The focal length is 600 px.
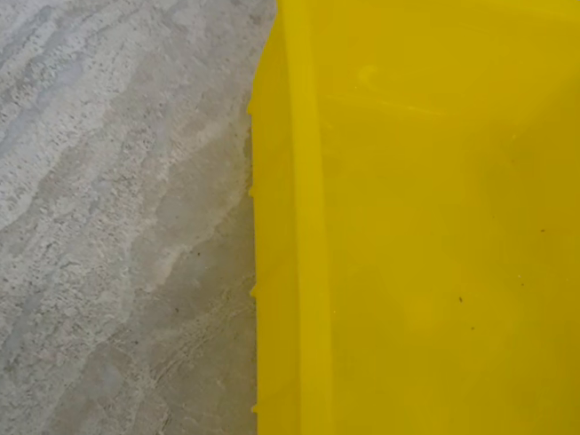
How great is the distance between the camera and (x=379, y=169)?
0.298 m

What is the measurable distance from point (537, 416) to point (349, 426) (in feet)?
0.305

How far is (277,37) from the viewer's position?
0.239 metres

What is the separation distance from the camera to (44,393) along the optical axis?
0.208 m

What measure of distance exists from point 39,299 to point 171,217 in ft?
0.208

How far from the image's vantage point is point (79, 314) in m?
0.224

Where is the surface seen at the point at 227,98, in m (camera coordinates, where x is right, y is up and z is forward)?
(-0.031, 0.051, 0.292)

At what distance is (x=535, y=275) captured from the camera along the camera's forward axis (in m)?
0.303

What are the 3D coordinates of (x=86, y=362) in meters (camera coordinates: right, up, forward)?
(-0.077, -0.052, 0.217)

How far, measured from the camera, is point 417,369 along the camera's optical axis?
0.847 ft

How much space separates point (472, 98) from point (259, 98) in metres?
0.114

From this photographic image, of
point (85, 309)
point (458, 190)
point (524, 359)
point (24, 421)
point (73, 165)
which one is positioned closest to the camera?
point (24, 421)

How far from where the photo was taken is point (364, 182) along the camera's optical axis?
29.2 cm

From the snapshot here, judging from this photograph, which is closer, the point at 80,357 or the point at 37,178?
the point at 80,357

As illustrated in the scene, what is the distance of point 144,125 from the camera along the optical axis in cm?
27.1

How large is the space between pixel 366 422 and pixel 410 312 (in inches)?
2.10

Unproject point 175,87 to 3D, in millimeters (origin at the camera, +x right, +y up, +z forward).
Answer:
(-55, 55, 285)

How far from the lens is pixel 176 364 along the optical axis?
22.7cm

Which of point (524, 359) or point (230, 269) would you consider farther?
point (524, 359)

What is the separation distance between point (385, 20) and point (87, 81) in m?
0.134

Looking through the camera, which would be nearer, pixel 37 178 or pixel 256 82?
pixel 37 178

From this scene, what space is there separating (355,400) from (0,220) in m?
0.158

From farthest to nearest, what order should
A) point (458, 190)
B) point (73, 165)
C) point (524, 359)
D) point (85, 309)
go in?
1. point (458, 190)
2. point (524, 359)
3. point (73, 165)
4. point (85, 309)
